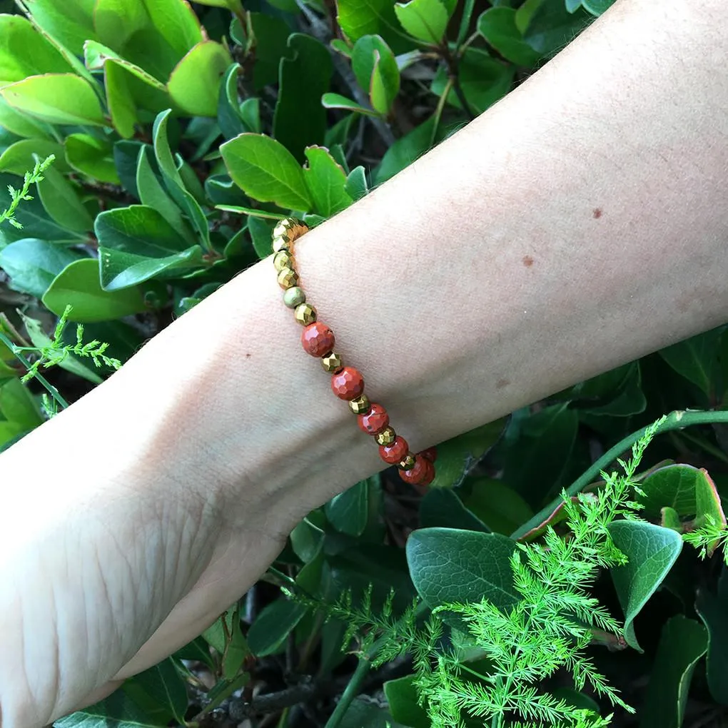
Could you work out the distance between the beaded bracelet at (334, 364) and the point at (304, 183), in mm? 51 millimeters
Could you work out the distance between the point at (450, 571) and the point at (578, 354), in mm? 56 millimeters
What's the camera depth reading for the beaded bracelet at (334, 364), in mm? 236 millimeters
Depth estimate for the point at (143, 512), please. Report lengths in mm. 241 millimeters
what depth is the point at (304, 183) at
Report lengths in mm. 262 millimeters
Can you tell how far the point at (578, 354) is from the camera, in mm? 241 millimeters
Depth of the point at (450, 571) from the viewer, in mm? 224 millimeters
